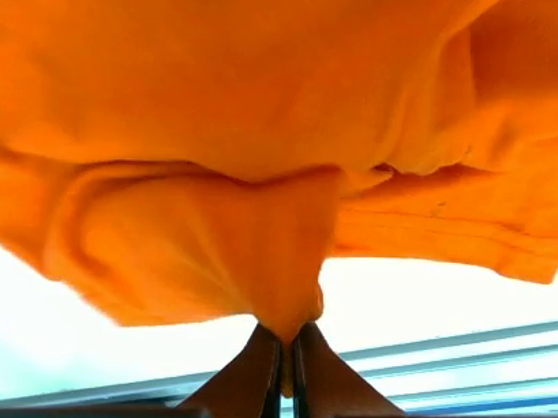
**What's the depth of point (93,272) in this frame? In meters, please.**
0.190 meters

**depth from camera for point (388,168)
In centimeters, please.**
15.8 centimeters

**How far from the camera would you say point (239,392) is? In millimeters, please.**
86 millimeters

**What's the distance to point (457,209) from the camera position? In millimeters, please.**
172 millimeters

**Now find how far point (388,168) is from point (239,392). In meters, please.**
0.092 meters

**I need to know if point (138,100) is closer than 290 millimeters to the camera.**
Yep

